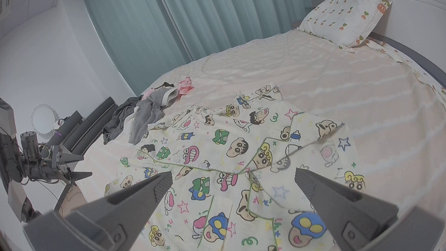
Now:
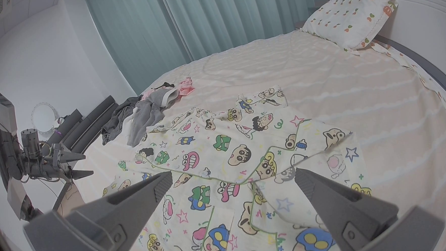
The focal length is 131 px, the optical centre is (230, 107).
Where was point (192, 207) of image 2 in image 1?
[193, 197]
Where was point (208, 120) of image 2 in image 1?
[207, 116]
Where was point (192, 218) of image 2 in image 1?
[192, 208]
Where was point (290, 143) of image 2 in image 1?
[284, 135]
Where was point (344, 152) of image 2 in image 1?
[337, 143]
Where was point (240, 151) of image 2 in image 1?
[238, 144]
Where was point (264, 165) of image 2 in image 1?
[260, 155]
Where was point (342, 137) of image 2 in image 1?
[334, 127]
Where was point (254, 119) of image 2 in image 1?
[251, 114]
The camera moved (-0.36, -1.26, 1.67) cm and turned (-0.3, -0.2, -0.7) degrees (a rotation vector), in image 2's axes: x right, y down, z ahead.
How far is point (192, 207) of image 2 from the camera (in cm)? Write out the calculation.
Same point in image 1: (193, 197)
Lens distortion: too large to triangulate
Depth by eye ≈ 19.9 cm
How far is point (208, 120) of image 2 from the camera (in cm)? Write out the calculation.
Same point in image 1: (207, 116)
Lens distortion: small
Corrected for the turn = (207, 116) rotated by (0.3, 0.2, 0.7) degrees = (207, 115)
Shift in y = 115 - 120 = -5 px, too small to triangulate
Depth by eye ≈ 36.8 cm
